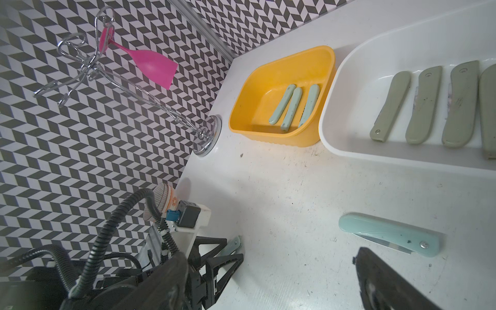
how far till the fingertips are even with the white tray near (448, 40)
No need to be exact. -> 20 centimeters
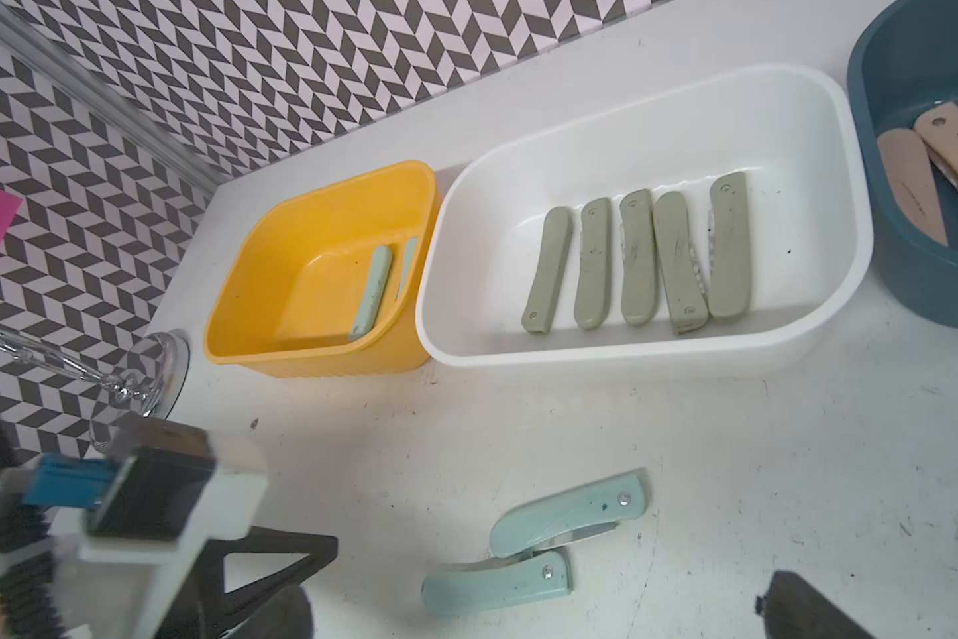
how far till the fingertips are even with the white tray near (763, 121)
No need to be exact. -> 23 centimeters
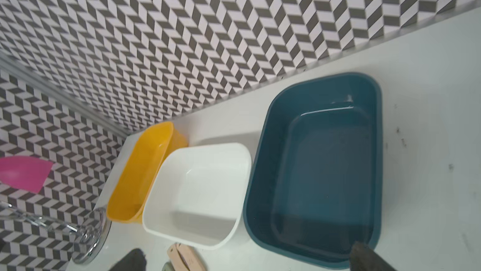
how far till the fingertips are even with the blue storage box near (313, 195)
No need to be exact. -> 17 centimeters
